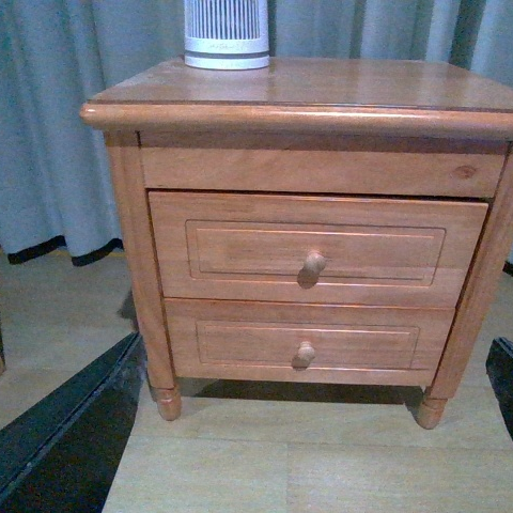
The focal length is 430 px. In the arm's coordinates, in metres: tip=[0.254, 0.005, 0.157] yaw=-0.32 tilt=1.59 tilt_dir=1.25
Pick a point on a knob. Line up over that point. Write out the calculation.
Knob: at (313, 264)
Where the gripper would land: below the picture
Offset right in the picture ≈ 0.041 m
Offset up in the picture ≈ 0.349 m
Picture right, in the arm's axes = (cos(yaw), sin(yaw)) = (cos(-0.32), sin(-0.32)) = (0.949, -0.315)
Picture up, in the arm's axes = (-sin(yaw), cos(yaw)) = (0.315, 0.949)
Move = offset right × picture right + offset up × picture up = 0.041 × (0.949, -0.315) + 0.349 × (0.315, 0.949) = (0.149, 0.318) m
New position = tip + move = (0.254, 0.005) + (0.149, 0.318) = (0.403, 0.323) m
Length of the move = √(0.149² + 0.318²) = 0.351 m
Lined up before the move (within 0.02 m)? 0.351 ≥ 0.02, so no
